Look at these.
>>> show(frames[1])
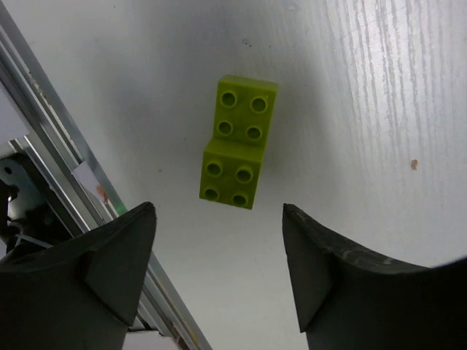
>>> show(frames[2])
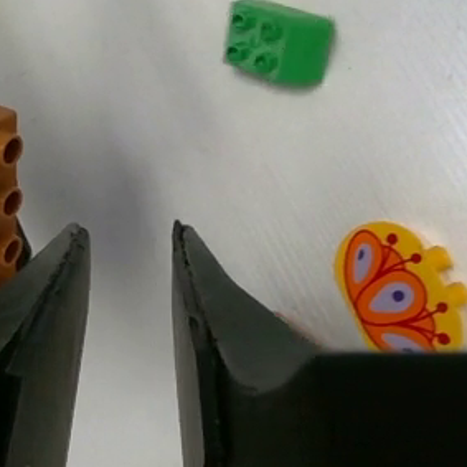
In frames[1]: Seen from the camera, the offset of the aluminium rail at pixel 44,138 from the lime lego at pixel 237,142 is 14 cm left, 1 cm up and 5 cm forward.
